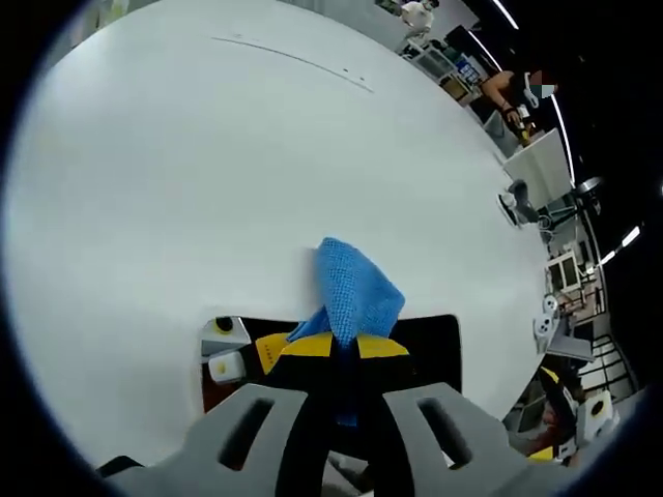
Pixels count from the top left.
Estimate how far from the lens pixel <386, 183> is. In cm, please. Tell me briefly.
Along the camera's viewing axis, pixel <386, 183> is 22.7 cm out.

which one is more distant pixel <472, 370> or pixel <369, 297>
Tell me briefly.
Between pixel <472, 370> and pixel <369, 297>, the one lying at greater depth is pixel <472, 370>.

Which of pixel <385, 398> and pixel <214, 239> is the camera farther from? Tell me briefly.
Out of pixel <385, 398> and pixel <214, 239>, the one further from the camera is pixel <214, 239>.

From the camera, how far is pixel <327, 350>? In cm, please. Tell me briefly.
From the lens, pixel <327, 350> is about 9.4 cm away.

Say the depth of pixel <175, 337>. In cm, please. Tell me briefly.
The depth of pixel <175, 337> is 9.0 cm.

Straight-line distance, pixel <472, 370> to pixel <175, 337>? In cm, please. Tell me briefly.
Pixel <472, 370> and pixel <175, 337> are 30.0 cm apart.

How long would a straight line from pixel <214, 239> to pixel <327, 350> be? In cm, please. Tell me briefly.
Going straight from pixel <214, 239> to pixel <327, 350> covers 9.5 cm.

